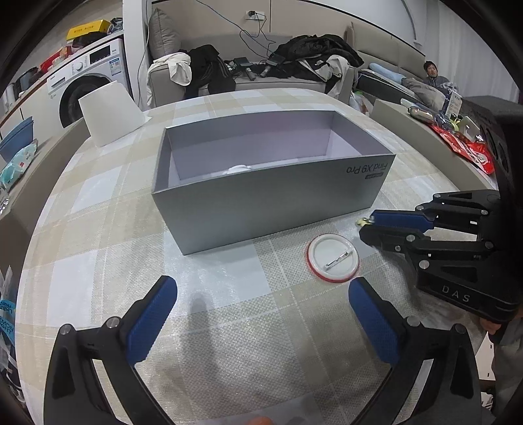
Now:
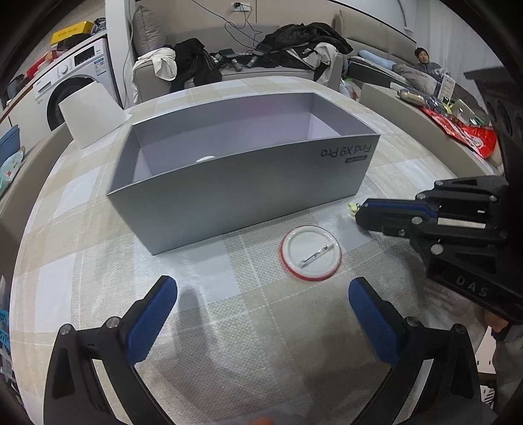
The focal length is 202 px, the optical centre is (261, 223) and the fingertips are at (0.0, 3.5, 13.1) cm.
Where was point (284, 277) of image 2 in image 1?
[310, 279]
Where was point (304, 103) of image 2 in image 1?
[325, 120]
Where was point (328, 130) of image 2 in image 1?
[349, 148]
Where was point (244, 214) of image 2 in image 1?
[272, 221]
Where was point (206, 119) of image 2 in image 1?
[233, 130]
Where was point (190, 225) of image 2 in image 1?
[224, 228]
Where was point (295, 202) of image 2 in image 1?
[318, 212]
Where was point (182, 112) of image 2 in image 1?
[211, 121]
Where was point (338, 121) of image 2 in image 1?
[357, 139]
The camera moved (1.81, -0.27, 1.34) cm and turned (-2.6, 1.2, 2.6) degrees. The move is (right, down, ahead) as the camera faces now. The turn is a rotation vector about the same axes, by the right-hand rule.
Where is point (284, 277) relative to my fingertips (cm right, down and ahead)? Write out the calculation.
In image 1: (310, 279)
Lens distortion: too large to triangulate
Depth by eye ≈ 12.4 cm
Right of the camera = (x - centre x) · depth / focal length = (284 - 261) · 12.4 / 202 = 1.4 cm
Down from the camera = (y - centre y) · depth / focal length = (277 - 223) · 12.4 / 202 = 3.3 cm
Offset = (right, down, depth) - fingertips = (1.4, 3.3, 12.4) - (0.0, 3.5, 13.1) = (1.4, -0.2, -0.7) cm
Between the fingers? yes
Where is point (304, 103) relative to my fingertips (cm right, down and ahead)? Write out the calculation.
In image 1: (325, 120)
Lens distortion: too large to triangulate
Depth by eye ≈ 18.1 cm
Right of the camera ≈ 4.5 cm
Down from the camera ≈ -12.5 cm
Offset = (right, down, depth) - fingertips = (4.5, -12.5, 18.1) - (0.0, 3.5, 13.1) = (4.5, -16.0, 5.0) cm
Between the fingers? no
